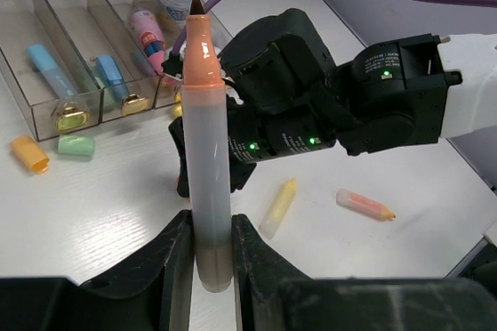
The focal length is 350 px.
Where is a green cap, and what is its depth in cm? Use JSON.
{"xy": [76, 145], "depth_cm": 40.2}
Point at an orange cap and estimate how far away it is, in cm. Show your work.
Pixel: (30, 154)
Edge pixels: (17, 138), (44, 171)
Apparent size = √((44 - 17)² + (171 - 138)²) = 43 px
Actual size ≈ 4.6 cm
Distance = focal length · actual size / apparent size = 350 · 4.6 / 43 = 37.4 cm
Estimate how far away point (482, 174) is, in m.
0.737
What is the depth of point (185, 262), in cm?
9.0
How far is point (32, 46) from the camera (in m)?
0.446
